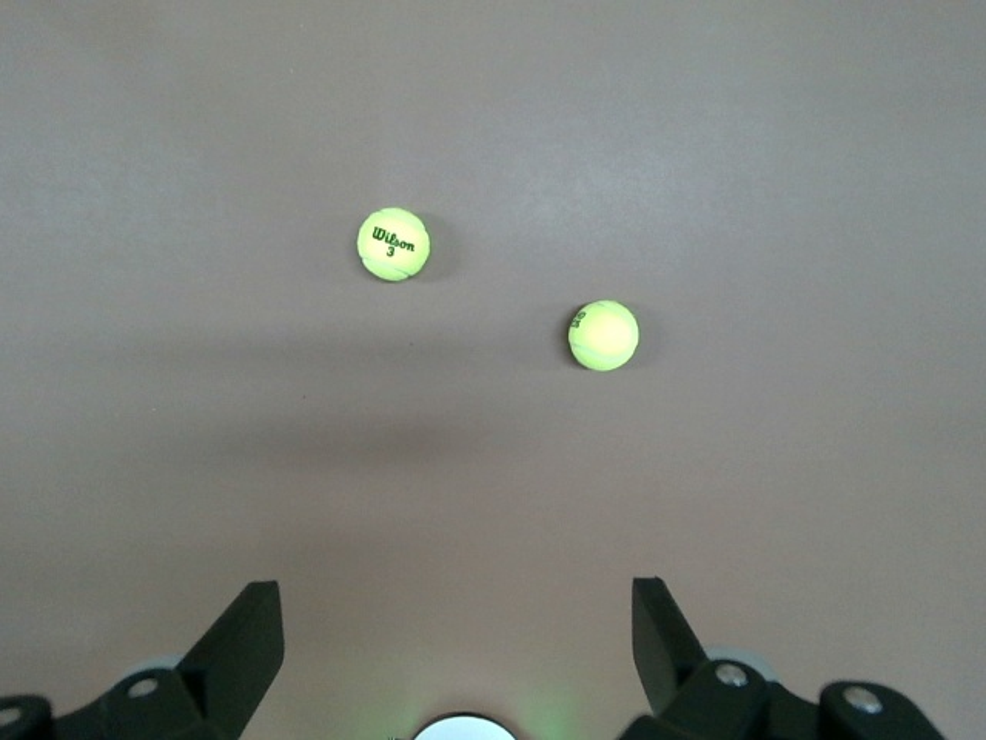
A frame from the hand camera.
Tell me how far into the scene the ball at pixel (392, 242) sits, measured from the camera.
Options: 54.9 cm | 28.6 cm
54.9 cm
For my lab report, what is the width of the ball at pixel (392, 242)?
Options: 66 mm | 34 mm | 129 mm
66 mm
